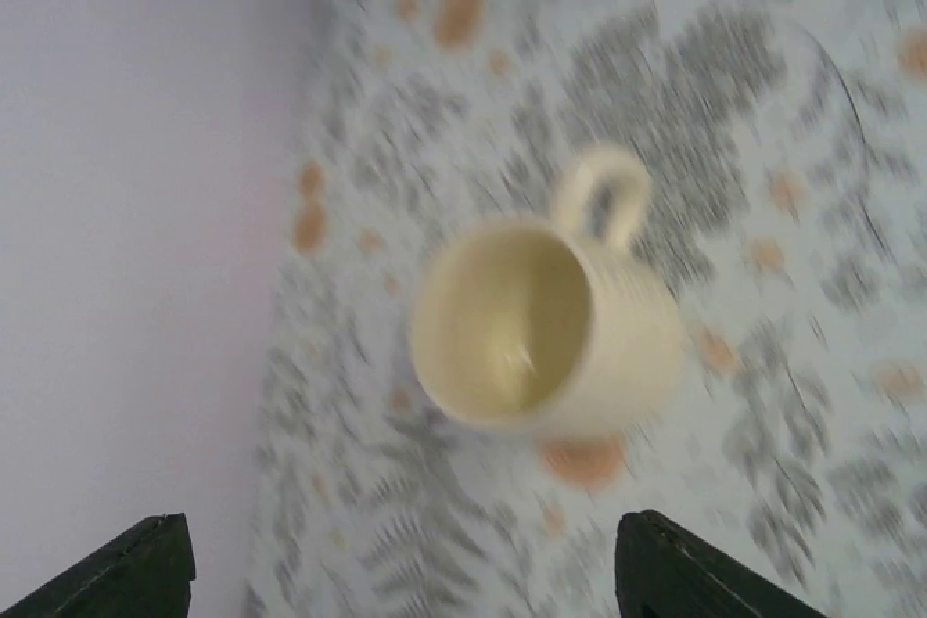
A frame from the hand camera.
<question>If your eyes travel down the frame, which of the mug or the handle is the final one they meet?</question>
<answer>the mug</answer>
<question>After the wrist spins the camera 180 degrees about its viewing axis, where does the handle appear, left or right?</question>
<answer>left</answer>
